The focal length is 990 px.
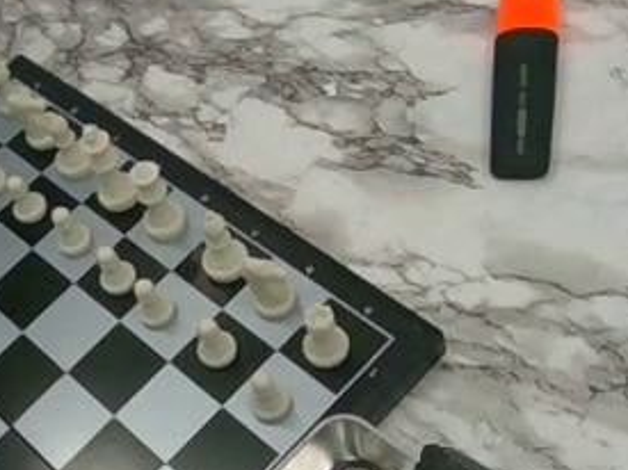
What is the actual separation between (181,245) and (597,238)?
0.559 feet

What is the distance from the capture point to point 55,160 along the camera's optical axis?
467 millimetres

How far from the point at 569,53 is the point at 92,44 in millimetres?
242

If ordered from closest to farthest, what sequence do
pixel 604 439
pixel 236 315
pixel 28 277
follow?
pixel 604 439 < pixel 236 315 < pixel 28 277

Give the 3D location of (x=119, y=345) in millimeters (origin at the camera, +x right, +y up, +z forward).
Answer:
(-81, -46, 407)

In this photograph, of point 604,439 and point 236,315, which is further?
point 236,315

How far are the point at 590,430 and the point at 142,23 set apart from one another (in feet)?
1.034

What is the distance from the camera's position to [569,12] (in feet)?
1.634

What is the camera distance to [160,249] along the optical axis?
43.2 centimetres

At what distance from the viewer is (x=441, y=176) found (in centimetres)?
45.4

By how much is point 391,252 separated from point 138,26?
207mm

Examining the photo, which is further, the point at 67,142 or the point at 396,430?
the point at 67,142

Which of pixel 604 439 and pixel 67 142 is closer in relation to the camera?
pixel 604 439

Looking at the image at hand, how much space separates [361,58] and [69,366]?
0.211 metres

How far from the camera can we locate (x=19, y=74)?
51.4 centimetres

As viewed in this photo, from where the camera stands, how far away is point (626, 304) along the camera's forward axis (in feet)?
1.331

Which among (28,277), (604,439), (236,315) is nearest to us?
(604,439)

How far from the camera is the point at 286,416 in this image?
14.94 inches

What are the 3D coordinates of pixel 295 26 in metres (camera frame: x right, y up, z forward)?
(-0.012, 0.105, 0.523)

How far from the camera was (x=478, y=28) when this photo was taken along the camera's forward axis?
1.646 ft

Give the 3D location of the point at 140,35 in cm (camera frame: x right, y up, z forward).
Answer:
(-9.4, 10.7, 53.9)

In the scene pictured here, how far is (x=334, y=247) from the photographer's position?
441mm

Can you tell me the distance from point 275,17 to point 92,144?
14.7cm
